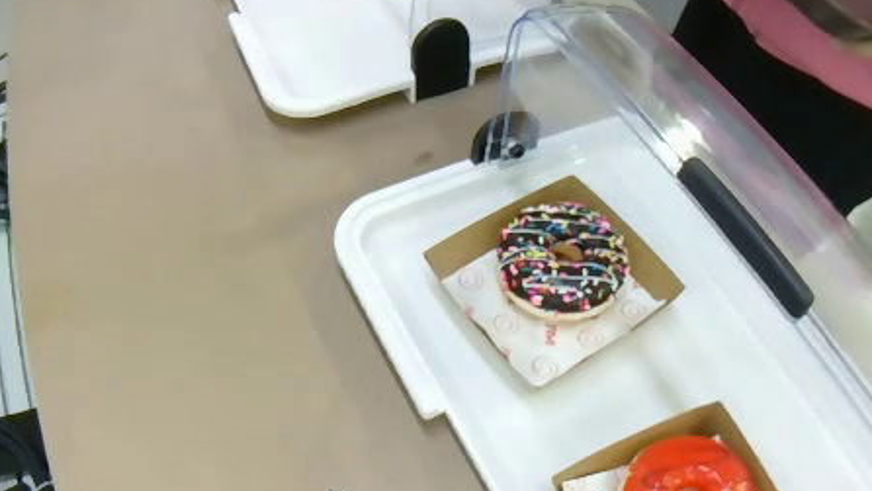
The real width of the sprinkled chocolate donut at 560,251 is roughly 8.9 centimetres.
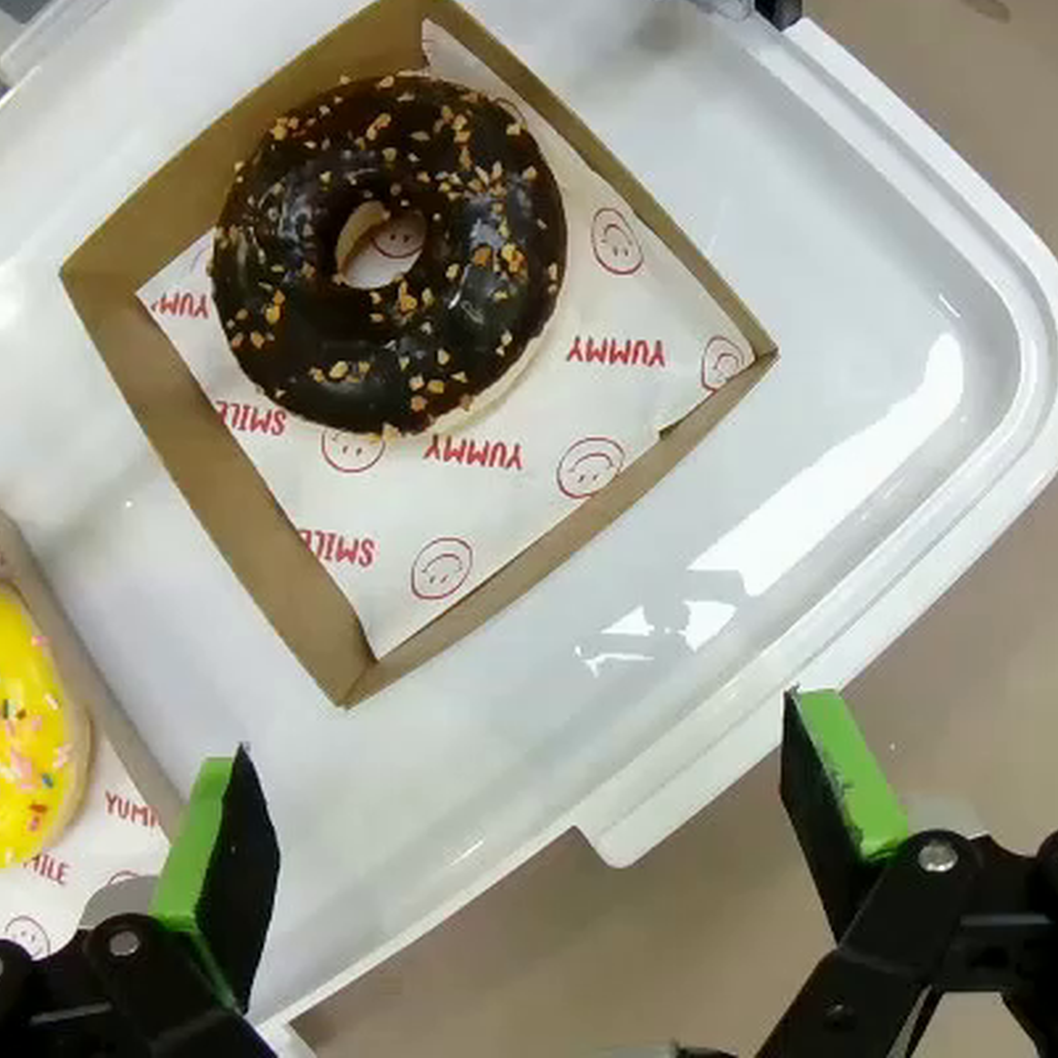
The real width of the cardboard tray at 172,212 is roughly 13.4 centimetres.
